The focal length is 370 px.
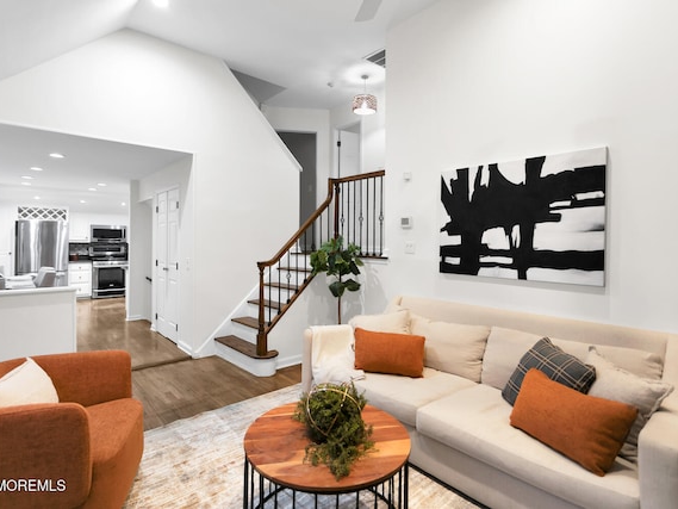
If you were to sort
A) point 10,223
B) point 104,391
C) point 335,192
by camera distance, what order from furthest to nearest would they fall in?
point 10,223 > point 335,192 > point 104,391

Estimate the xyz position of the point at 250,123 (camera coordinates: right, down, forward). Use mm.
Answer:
(-1206, -1784, 4945)

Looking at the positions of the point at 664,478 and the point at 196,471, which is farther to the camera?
the point at 196,471

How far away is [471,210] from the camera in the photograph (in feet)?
10.6

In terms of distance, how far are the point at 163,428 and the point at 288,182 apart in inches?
141

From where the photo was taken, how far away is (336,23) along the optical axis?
3875 millimetres

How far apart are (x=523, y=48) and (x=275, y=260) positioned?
3062 millimetres

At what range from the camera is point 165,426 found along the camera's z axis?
277cm

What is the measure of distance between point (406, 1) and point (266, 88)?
283 cm

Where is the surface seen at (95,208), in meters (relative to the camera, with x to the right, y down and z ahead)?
(-6.14, -1.17, 9.02)

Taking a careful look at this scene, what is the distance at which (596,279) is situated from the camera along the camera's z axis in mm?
2566

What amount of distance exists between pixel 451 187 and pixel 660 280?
1.62m

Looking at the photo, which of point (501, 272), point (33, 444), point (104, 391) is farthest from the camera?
point (501, 272)

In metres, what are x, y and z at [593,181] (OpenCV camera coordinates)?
(1.73, -0.50, 2.56)

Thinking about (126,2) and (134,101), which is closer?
(126,2)

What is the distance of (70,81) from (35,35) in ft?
2.85

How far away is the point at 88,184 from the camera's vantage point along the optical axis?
6488 millimetres

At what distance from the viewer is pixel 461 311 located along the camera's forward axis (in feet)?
10.2

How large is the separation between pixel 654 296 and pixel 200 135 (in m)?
4.60

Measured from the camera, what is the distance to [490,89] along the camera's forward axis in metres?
3.14

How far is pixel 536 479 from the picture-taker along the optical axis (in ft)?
5.73

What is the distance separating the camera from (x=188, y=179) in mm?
4538
